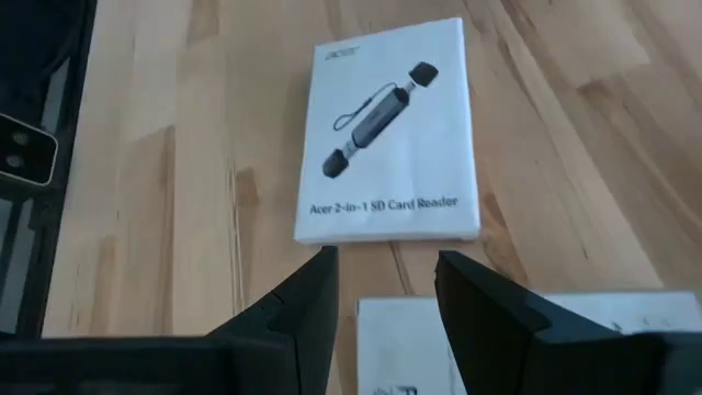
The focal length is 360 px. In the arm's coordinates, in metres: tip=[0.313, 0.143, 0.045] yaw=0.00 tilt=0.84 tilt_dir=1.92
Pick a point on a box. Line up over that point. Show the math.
Box: pixel (388, 185)
Going straight down, the gripper lands at: (424, 285)
Gap right in the image ≈ -0.010 m
Gap up in the image ≈ 0.043 m
Image right, in the arm's axes = (cos(yaw), sin(yaw)) = (cos(0.00), sin(0.00)) = (1.000, 0.000)
Image up, in the arm's axes = (-sin(yaw), cos(yaw)) = (0.000, 1.000)
Move = gap right · image right + gap up · image up = -0.010 · (1.000, 0.000) + 0.043 · (0.000, 1.000) = (-0.010, 0.043) m
Target = tip + move = (0.313, 0.143) + (-0.010, 0.043) = (0.303, 0.186) m
Length of the move = √((-0.010)² + 0.043²) = 0.044 m
Lined up before moving (within 0.02 m)? 0.044 ≥ 0.02, so no
